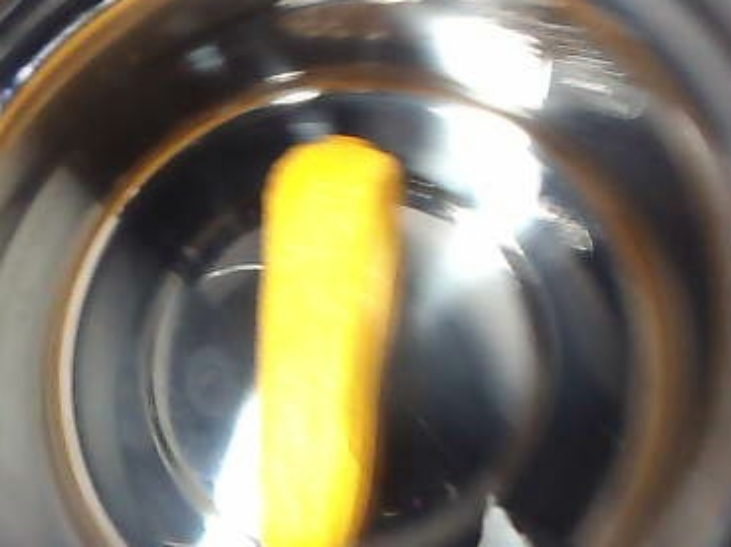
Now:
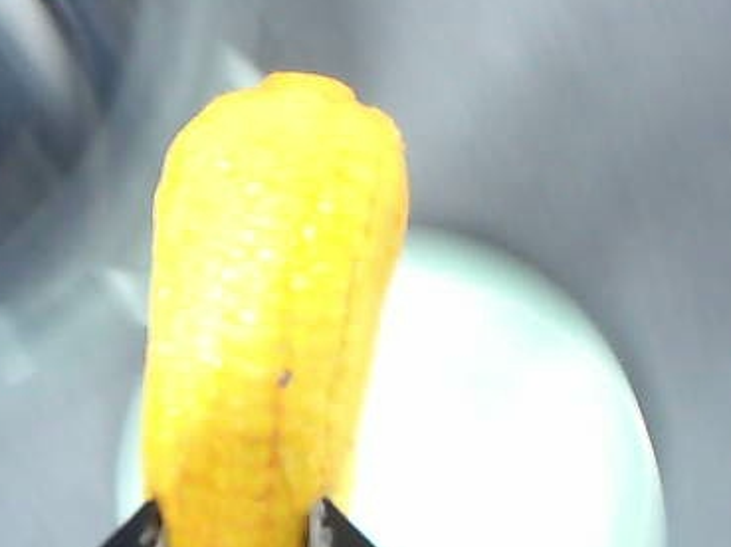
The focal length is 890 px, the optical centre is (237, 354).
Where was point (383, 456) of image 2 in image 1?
out of view
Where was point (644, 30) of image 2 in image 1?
out of view
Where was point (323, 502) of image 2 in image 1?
moved
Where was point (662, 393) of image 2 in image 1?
out of view
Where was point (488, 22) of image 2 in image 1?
out of view
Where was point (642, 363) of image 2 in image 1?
out of view
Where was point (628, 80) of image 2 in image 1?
out of view
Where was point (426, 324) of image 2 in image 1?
out of view
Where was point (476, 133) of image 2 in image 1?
out of view
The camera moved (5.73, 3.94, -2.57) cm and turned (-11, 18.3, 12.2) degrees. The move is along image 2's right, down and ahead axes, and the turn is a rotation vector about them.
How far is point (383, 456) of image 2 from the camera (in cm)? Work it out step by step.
Match in image 1: out of view, so can't triangulate
Estimated depth ~ 35.9 cm
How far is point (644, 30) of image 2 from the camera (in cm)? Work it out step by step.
Match in image 1: out of view, so can't triangulate
Estimated depth ~ 36.9 cm
